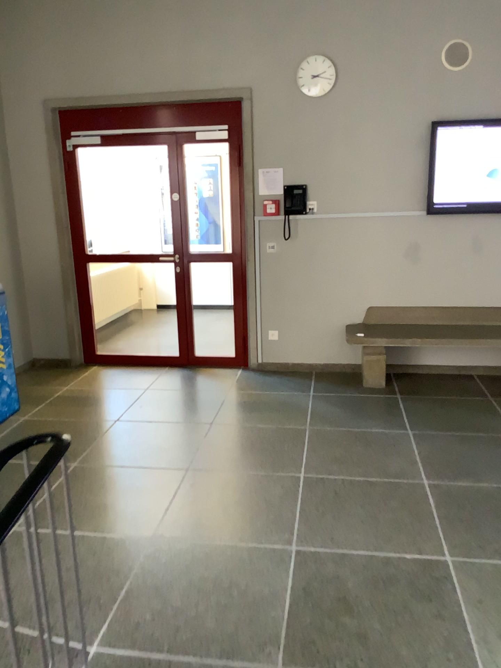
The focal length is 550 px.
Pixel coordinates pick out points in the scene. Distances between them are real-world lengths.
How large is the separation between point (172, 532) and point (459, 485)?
159cm

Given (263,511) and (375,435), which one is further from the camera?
(375,435)

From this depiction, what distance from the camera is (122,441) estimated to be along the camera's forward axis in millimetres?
3695

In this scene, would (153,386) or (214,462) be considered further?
(153,386)

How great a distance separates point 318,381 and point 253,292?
984mm

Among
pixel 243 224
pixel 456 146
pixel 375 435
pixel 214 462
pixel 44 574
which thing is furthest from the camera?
pixel 243 224

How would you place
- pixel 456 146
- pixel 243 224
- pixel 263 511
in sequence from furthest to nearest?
1. pixel 243 224
2. pixel 456 146
3. pixel 263 511

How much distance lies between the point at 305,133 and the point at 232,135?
0.63m

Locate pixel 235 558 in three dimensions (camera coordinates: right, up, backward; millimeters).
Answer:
(-66, -1049, -2486)

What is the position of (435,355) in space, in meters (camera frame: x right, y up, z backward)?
(1.56, -0.24, -4.60)

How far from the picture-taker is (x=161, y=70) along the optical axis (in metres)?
4.75

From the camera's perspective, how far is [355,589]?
2.27 meters

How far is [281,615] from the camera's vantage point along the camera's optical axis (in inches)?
84.2

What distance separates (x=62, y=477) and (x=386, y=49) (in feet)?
13.0

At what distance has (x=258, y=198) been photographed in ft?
15.9

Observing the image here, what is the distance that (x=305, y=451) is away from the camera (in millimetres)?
3488

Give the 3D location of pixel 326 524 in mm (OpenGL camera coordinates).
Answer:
(381, -982, -2727)

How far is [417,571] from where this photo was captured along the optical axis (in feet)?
7.79

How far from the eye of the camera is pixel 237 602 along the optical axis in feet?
7.25

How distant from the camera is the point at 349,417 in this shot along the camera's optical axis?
13.1ft

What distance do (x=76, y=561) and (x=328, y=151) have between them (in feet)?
12.0

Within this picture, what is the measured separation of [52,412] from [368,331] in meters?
2.67
